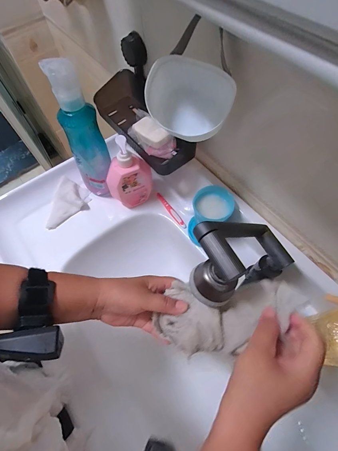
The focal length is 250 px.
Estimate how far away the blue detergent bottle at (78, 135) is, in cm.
48.9
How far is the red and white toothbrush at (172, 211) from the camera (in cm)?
58.2
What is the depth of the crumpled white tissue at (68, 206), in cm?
59.0
